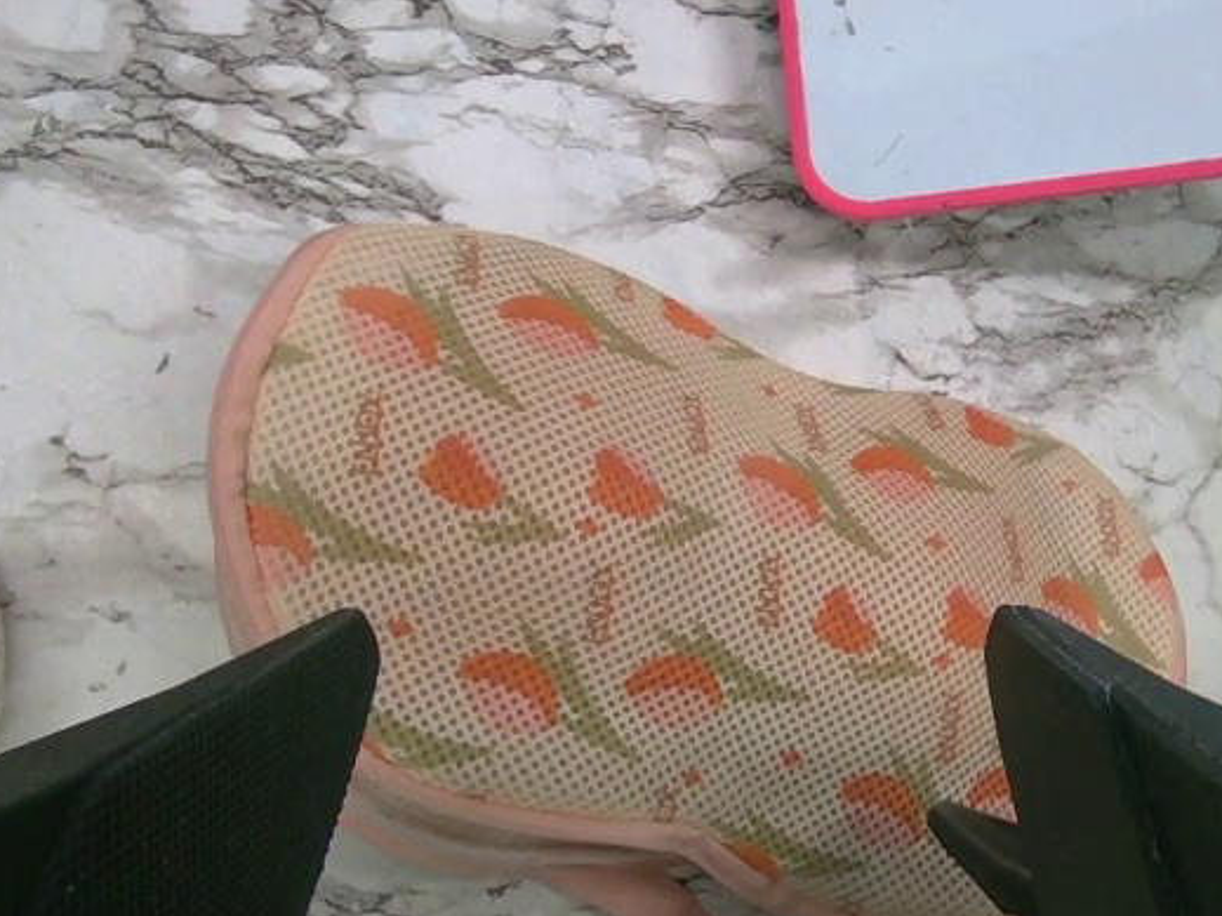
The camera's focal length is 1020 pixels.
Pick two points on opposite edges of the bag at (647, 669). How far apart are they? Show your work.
True size ≈ 18.0 cm
Edge pixels: (564, 889), (765, 358)
Apparent size = √((765 - 564)² + (889 - 358)²) = 568 px
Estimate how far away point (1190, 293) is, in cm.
44.0
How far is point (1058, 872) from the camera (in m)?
0.120
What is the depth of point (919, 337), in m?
0.391
